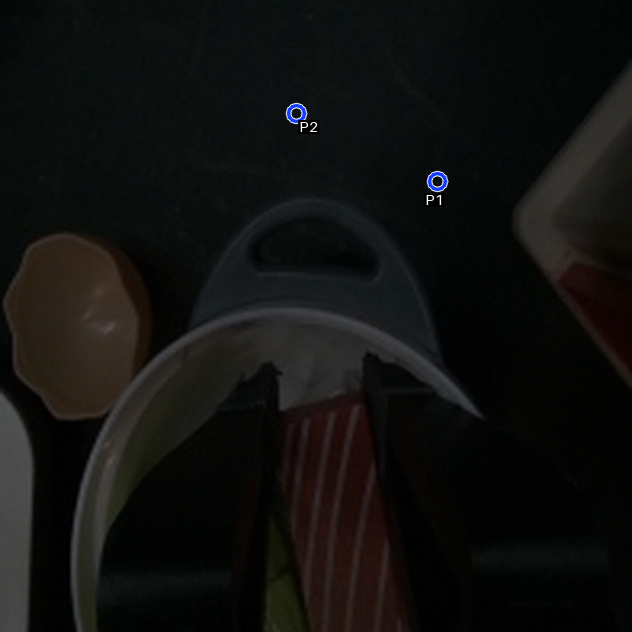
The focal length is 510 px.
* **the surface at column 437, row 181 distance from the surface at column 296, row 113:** 1.7 in
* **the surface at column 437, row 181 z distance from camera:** 5.7 in
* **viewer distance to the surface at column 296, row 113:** 5.8 in
